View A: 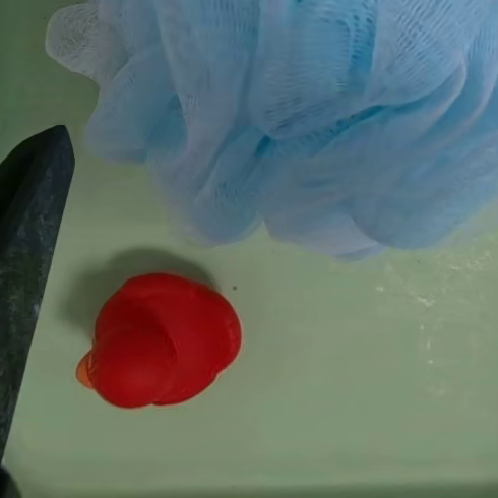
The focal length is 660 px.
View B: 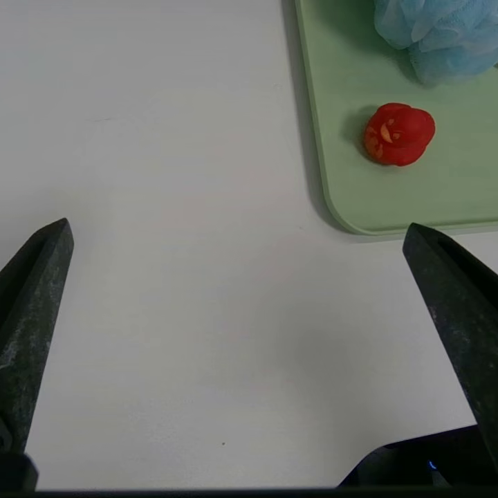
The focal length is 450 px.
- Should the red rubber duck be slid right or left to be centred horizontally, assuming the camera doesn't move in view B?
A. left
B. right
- A
